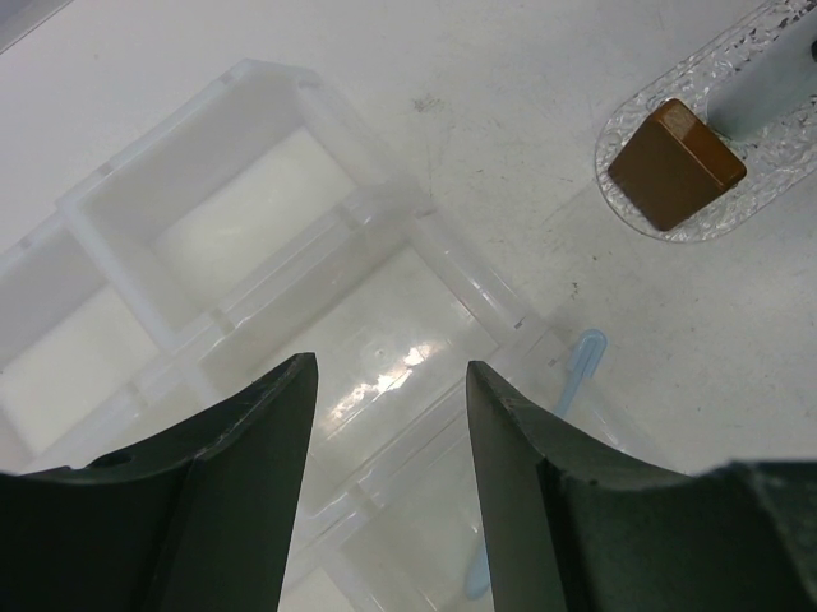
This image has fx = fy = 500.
the sparkly oval tray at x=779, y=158 forward offset from the jaw tips along the approach axis = 8.9 inches
L/R of the sparkly oval tray w.r.t. gripper = Right
